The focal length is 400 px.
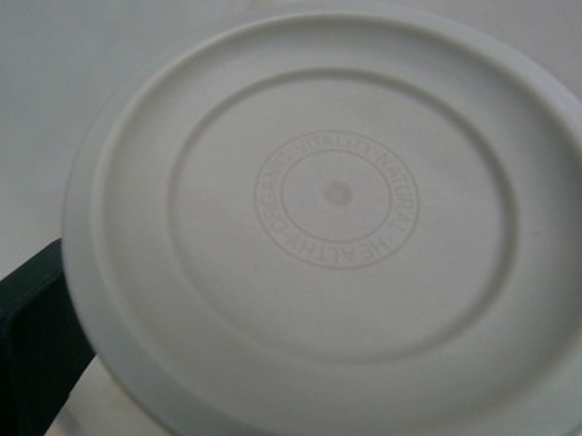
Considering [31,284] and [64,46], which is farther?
[64,46]

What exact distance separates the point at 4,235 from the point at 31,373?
76 mm

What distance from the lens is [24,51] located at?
0.100 m

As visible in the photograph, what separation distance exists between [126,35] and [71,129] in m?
0.035

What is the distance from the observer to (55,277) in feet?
0.208

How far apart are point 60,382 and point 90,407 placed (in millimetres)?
70

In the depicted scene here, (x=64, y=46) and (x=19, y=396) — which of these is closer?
(x=19, y=396)

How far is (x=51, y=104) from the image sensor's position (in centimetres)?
11.4

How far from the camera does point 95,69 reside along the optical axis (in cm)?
12.0

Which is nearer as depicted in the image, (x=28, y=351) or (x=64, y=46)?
(x=28, y=351)

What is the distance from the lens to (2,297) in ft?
0.190

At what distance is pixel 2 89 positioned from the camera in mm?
100

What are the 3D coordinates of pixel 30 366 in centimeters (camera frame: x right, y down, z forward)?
(-4.0, 2.3, 5.8)

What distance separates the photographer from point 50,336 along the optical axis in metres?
0.062

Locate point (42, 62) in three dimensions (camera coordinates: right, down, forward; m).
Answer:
(-0.069, -0.043, 0.106)

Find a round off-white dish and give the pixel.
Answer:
[339,193]

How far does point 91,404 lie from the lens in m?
0.122

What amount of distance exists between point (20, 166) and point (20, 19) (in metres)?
0.041
